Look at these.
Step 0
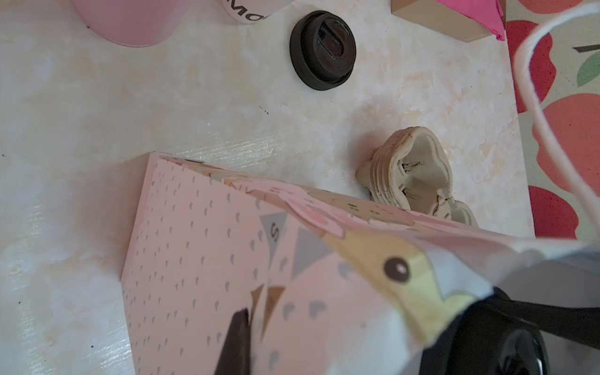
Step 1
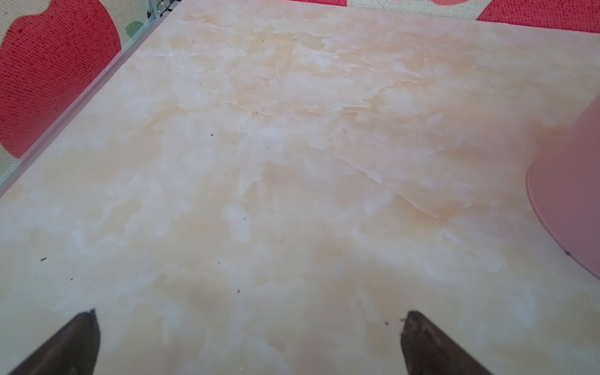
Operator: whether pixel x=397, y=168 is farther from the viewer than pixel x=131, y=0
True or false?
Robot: False
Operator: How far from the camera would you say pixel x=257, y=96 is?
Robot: The depth is 25.9 cm.
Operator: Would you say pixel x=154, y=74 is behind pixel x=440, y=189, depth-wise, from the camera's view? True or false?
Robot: True
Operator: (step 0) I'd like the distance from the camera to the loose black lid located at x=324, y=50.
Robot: I'd estimate 36.2 cm.
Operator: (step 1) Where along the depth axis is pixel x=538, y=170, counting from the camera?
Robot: 22.9 cm or so.
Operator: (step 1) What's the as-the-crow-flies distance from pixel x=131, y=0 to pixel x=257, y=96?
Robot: That's roughly 25.8 cm.
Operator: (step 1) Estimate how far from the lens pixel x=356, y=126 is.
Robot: The camera is 24.9 cm from pixel x=356, y=126.
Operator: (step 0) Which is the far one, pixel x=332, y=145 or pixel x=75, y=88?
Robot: Pixel x=332, y=145 is deeper.
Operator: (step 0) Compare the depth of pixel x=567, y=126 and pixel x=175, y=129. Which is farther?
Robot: The farther one is pixel x=567, y=126.
